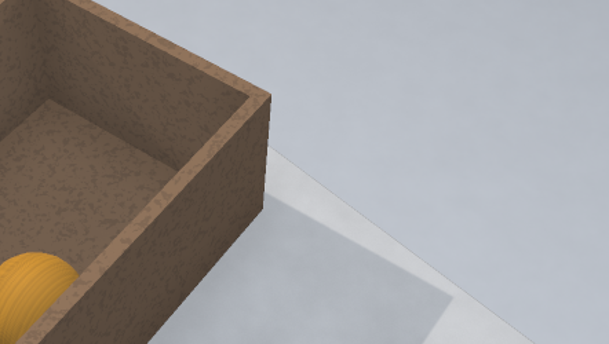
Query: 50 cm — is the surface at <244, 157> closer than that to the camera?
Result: No.
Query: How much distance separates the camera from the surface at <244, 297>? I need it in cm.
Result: ~71.7 cm.
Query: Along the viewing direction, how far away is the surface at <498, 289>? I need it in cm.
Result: ~181.5 cm.
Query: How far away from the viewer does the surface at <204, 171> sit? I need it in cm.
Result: ~63.5 cm.
